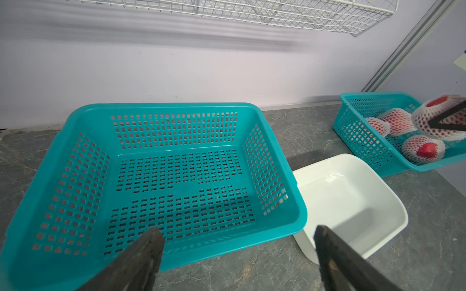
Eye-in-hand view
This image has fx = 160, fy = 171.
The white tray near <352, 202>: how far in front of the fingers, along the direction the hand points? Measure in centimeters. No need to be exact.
23
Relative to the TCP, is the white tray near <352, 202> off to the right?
yes
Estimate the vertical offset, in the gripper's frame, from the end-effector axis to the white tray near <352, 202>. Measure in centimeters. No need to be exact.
21 down
